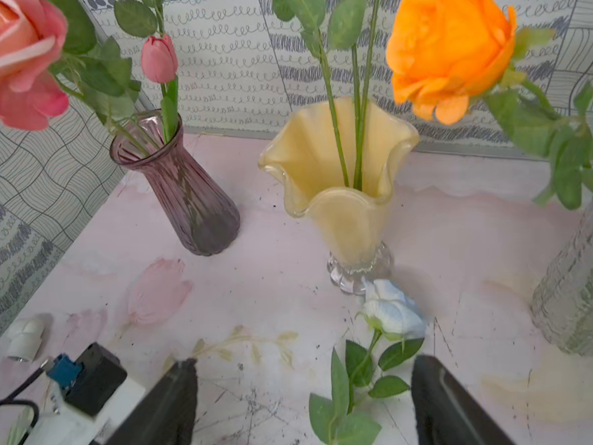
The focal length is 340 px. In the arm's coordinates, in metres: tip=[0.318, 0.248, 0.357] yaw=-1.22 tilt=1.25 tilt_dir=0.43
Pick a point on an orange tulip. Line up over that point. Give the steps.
Orange tulip: pixel (450, 49)
Where the gripper would land: below the image
Error right in the image ≈ 0.074 m
Error up in the image ≈ 0.121 m
Image right, in the arm's axes = (cos(yaw), sin(yaw)) = (cos(-1.22), sin(-1.22)) = (0.344, -0.939)
Image up, in the arm's axes = (-sin(yaw), cos(yaw)) = (0.939, 0.344)
Move = error right × image right + error up × image up = 0.074 × (0.344, -0.939) + 0.121 × (0.939, 0.344) = (0.139, -0.028) m
Goal = tip + move = (0.318, 0.248) + (0.139, -0.028) = (0.457, 0.220) m
Distance to move = √(0.139² + (-0.028)²) = 0.142 m
Lined up before moving (within 0.02 m)? 0.142 ≥ 0.02, so no
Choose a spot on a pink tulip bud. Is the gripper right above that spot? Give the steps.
Pink tulip bud: pixel (160, 63)
Where the gripper would land: below the image
Error right in the image ≈ -0.156 m
Error up in the image ≈ 0.295 m
Image right, in the arm's axes = (cos(yaw), sin(yaw)) = (cos(-1.22), sin(-1.22)) = (0.344, -0.939)
Image up, in the arm's axes = (-sin(yaw), cos(yaw)) = (0.939, 0.344)
Move = error right × image right + error up × image up = -0.156 × (0.344, -0.939) + 0.295 × (0.939, 0.344) = (0.223, 0.248) m
Goal = tip + move = (0.318, 0.248) + (0.223, 0.248) = (0.541, 0.496) m
Distance to move = √(0.223² + 0.248²) = 0.334 m
Lined up (within 0.02 m)? 0.334 ≥ 0.02, so no
